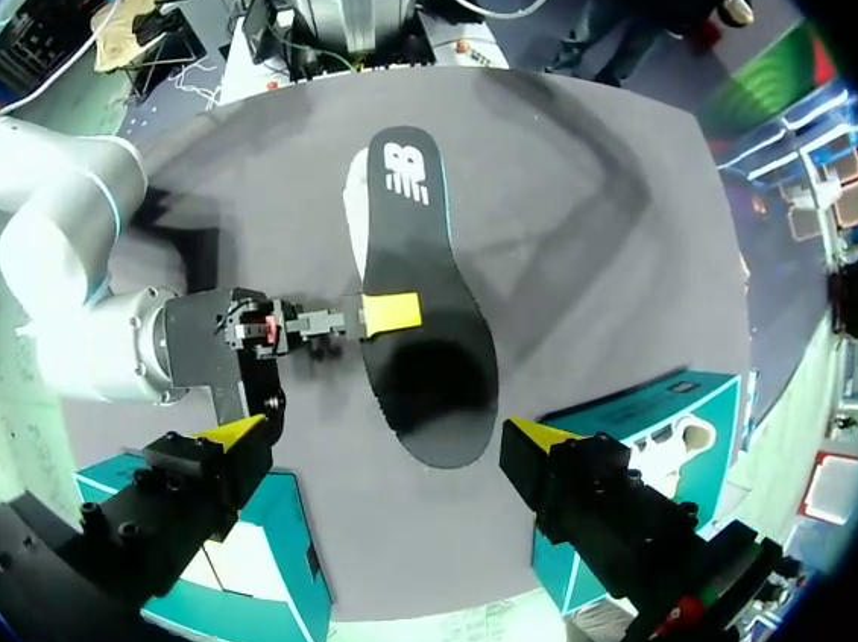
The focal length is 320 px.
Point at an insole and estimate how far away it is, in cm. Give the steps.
Position in the image: (427, 248)
Edge pixels: (359, 316), (466, 285)
Size in the image = √((466 − 359)² + (316 − 285)²) = 111 px
True size ≈ 7.4 cm
Depth = focal length × true size ÷ size in the image = 320 × 7.4 ÷ 111 = 21.3 cm
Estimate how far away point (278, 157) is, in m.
0.431
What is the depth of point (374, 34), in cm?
60.7
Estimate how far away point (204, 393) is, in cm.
40.3
